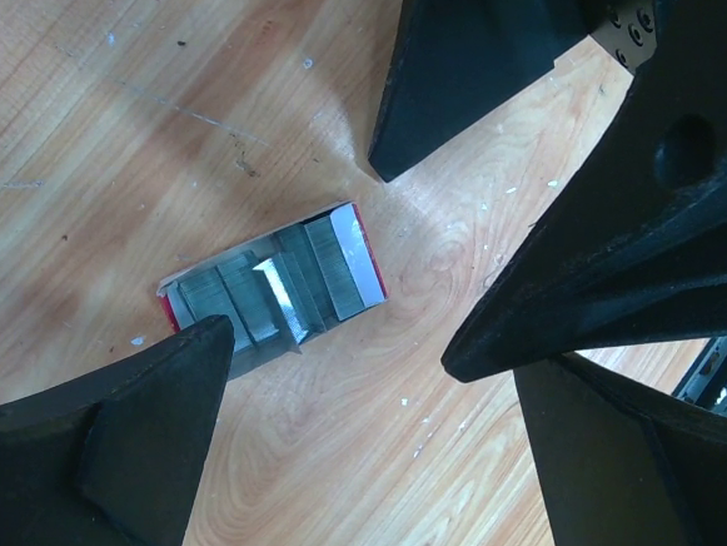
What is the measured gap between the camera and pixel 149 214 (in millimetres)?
150

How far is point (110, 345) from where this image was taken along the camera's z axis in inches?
6.05

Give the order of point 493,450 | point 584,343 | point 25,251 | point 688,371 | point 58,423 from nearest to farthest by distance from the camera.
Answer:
point 58,423
point 584,343
point 25,251
point 493,450
point 688,371

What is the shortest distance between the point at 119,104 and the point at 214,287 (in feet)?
0.195

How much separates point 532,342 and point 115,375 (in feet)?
0.283

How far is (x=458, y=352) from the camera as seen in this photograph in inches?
4.52

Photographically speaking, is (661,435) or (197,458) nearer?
(661,435)

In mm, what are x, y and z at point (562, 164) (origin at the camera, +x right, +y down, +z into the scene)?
(83, -45, 203)

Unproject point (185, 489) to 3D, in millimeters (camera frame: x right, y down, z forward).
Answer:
(-42, 52, 117)

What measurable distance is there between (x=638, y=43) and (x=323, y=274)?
111mm

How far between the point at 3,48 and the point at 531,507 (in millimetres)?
274

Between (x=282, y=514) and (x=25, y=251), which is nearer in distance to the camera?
(x=25, y=251)

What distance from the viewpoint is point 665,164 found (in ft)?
0.204

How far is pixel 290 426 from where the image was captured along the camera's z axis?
18.3cm

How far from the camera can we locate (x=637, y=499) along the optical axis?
0.250ft

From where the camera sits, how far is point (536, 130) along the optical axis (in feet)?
0.637

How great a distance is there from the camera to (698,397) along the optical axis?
0.286m

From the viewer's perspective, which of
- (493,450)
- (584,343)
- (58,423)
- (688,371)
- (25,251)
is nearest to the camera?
(58,423)

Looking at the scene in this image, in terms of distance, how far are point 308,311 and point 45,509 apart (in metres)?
0.102

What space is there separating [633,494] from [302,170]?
0.128 metres

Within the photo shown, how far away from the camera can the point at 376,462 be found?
20.0 cm

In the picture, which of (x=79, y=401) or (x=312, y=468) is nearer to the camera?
(x=79, y=401)

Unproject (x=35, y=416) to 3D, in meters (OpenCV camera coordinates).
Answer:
(-0.049, 0.021, 0.073)
